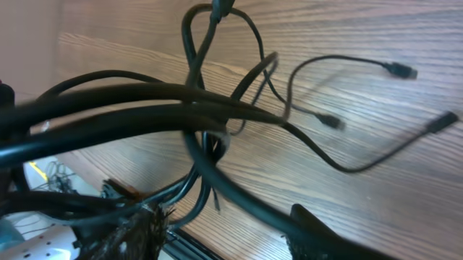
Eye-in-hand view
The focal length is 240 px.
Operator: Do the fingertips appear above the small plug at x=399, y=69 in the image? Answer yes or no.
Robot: No
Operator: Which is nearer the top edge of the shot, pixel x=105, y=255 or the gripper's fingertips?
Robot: The gripper's fingertips
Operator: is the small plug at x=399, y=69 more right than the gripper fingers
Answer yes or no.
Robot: Yes
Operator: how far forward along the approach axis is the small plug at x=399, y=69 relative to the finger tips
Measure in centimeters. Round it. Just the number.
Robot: 25
